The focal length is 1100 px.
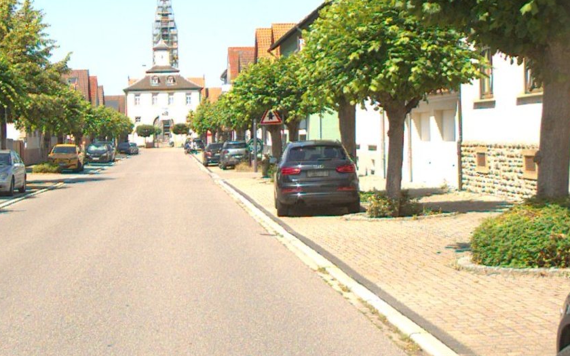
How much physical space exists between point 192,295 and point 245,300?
58 cm

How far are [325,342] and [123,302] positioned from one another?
249 cm

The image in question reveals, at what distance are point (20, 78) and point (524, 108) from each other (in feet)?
84.0

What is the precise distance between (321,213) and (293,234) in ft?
16.0

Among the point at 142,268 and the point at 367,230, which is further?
the point at 367,230

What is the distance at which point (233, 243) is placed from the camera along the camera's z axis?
17.5 metres

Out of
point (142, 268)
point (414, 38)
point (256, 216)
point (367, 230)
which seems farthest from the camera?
point (256, 216)

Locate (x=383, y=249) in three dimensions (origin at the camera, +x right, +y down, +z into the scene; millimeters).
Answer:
(1397, 985, 16007)

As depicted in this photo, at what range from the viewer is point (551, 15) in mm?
12603

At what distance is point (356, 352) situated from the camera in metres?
8.49

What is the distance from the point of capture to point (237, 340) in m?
8.80

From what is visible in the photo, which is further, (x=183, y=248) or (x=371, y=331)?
(x=183, y=248)

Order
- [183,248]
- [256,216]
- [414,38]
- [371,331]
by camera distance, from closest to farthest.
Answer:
1. [371,331]
2. [183,248]
3. [414,38]
4. [256,216]

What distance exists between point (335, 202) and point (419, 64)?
14.0ft

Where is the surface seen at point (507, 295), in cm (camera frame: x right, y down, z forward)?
(219, 111, 1123)

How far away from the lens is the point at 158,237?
18245 mm

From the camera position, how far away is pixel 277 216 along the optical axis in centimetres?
2400

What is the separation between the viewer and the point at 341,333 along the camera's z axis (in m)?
9.26

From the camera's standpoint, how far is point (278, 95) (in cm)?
3990

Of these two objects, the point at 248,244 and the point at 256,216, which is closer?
the point at 248,244

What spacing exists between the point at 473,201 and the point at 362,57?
5.71 metres

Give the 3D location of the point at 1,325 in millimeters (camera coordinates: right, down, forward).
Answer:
(-2380, 1191, 9050)

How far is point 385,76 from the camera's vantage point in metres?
21.3
